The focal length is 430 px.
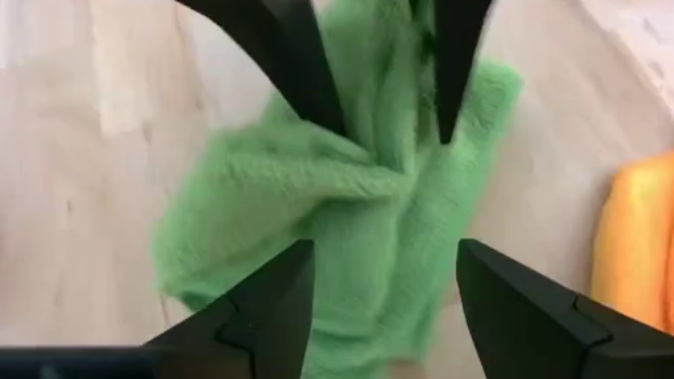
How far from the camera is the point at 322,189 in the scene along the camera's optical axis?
110mm

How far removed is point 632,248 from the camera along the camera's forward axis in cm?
13.7

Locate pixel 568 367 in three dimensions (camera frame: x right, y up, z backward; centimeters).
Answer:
(3.4, -2.6, -6.2)

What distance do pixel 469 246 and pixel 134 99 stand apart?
163 millimetres

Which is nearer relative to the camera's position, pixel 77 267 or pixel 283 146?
pixel 283 146

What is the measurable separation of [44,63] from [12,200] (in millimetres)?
71

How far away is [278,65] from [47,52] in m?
0.156

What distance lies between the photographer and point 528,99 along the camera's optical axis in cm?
18.0

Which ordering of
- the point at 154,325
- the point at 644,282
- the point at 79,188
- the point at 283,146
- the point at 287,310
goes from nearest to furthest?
1. the point at 287,310
2. the point at 283,146
3. the point at 644,282
4. the point at 154,325
5. the point at 79,188

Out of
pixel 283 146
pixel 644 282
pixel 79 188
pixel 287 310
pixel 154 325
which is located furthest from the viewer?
pixel 79 188

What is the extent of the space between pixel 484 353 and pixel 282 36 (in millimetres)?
91

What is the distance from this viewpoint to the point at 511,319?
78 mm

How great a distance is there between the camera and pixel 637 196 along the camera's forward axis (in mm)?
148

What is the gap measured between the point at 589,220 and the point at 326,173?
109 millimetres

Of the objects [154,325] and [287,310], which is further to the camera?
[154,325]

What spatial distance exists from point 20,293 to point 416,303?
0.144m

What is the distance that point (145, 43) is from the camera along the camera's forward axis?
208mm

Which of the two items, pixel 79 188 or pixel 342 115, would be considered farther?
pixel 79 188

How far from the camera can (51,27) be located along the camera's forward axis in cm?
21.6

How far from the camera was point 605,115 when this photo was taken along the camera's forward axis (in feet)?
0.574

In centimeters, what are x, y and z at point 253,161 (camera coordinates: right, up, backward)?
(-2.0, 0.7, -10.5)

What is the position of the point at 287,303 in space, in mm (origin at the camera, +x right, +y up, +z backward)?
(-8, -20, -76)

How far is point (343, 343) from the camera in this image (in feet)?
0.403
